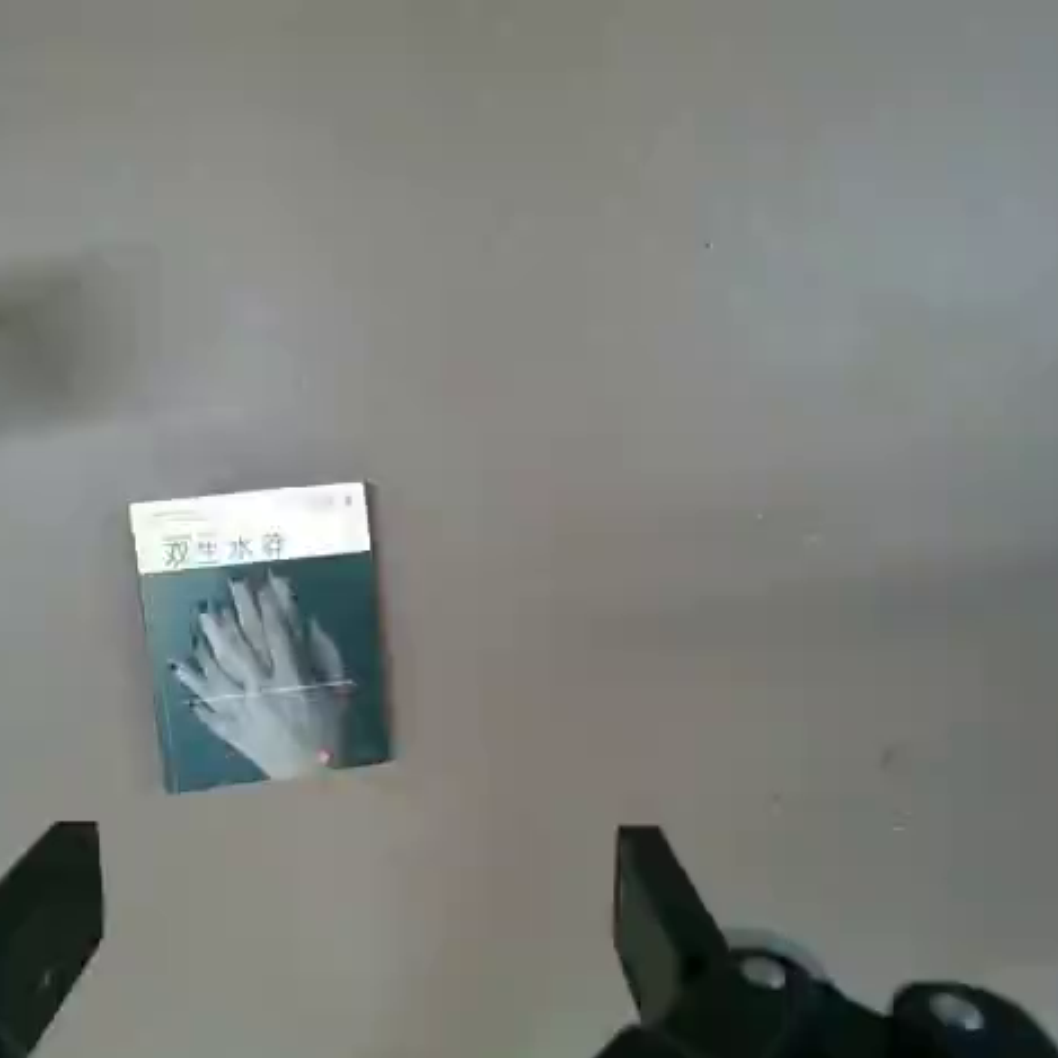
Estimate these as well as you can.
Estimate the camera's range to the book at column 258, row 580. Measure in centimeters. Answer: 62.1cm
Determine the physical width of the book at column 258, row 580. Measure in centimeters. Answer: 16.5cm
